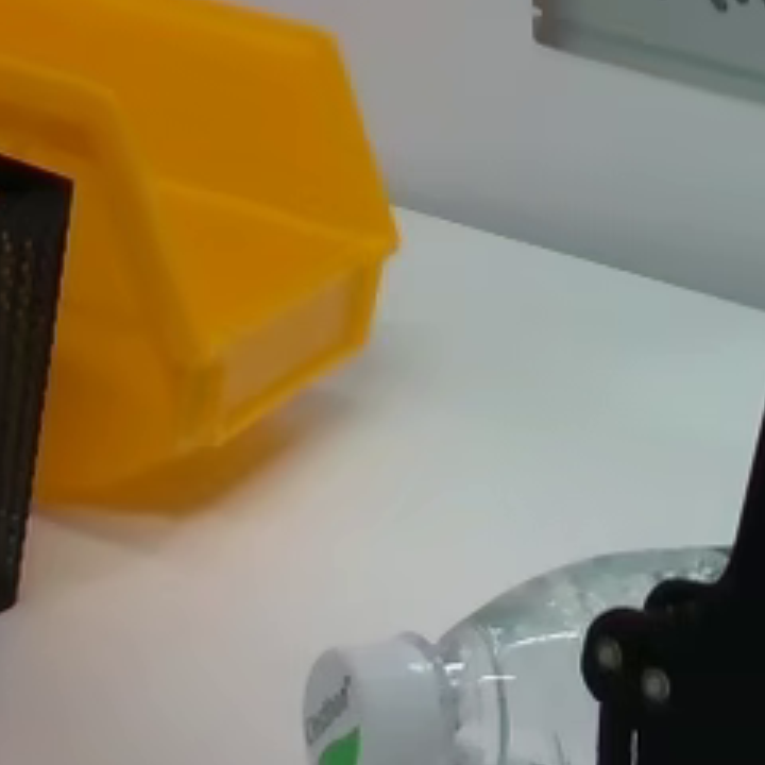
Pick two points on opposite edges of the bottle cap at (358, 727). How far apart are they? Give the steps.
Real span ≈ 3.1 cm
Opposite edges: (308, 738), (448, 709)
Span in the image = √((448 - 308)² + (738 - 709)²) = 143 px
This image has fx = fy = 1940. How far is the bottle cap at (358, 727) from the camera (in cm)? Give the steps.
Depth = focal length × real span / span in the image = 1940 × 3.1 / 143 = 42.1 cm
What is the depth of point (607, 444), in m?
0.657
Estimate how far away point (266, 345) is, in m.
0.540
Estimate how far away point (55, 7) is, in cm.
61.6
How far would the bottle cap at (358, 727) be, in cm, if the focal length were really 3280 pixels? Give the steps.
Depth = focal length × real span / span in the image = 3280 × 3.1 / 143 = 71.1 cm
